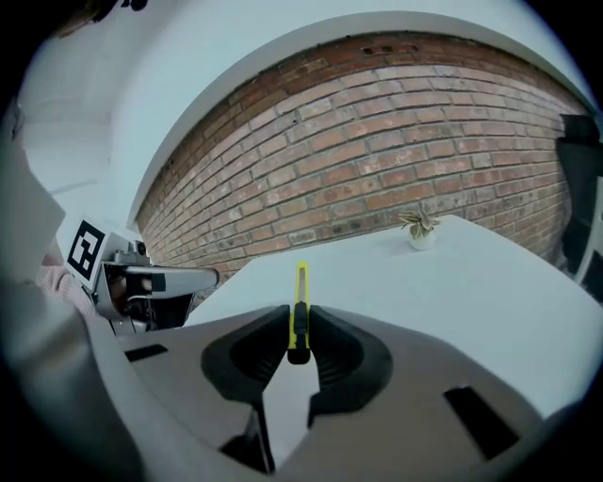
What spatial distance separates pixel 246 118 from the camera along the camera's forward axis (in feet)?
1.40

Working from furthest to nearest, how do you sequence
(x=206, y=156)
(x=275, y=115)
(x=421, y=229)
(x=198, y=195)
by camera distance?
(x=198, y=195)
(x=206, y=156)
(x=275, y=115)
(x=421, y=229)

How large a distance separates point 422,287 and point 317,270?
23.2 cm

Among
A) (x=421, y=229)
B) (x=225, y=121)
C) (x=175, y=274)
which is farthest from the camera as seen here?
(x=225, y=121)

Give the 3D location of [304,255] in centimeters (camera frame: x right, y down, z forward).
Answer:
(0.5, 5.7, 47.1)

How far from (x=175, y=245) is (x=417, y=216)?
130.8cm

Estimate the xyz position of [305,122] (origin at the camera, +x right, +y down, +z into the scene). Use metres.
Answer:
(0.008, -0.378, 0.389)

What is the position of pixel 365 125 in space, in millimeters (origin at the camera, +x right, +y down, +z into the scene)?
(188, -344, 345)

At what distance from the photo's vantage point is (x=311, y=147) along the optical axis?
0.41m

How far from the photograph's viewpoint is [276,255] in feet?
1.86

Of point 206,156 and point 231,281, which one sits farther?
point 206,156

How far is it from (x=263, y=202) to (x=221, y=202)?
0.22 metres

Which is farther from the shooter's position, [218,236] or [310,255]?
[218,236]

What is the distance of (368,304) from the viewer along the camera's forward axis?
19.8 cm

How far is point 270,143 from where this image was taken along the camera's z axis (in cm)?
44.3

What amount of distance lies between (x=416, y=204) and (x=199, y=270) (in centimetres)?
55.6

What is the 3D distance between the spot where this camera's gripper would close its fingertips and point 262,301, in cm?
22.9

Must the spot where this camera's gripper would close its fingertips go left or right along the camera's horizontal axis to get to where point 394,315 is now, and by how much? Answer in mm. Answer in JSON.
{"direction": "right", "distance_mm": 131}

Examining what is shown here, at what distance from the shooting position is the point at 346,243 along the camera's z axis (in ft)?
1.46

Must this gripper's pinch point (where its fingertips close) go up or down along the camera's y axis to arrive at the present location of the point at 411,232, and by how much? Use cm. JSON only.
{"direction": "up", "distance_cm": 6.6}

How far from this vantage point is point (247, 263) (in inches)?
25.80

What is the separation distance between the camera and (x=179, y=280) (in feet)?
0.39

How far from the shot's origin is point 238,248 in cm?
63.9

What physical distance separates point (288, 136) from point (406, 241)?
1.587 ft

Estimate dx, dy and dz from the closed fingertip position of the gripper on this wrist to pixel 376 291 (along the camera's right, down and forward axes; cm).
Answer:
(13.0, 3.6, 11.0)

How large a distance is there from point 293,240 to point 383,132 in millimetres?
481

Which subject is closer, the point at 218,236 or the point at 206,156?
the point at 206,156
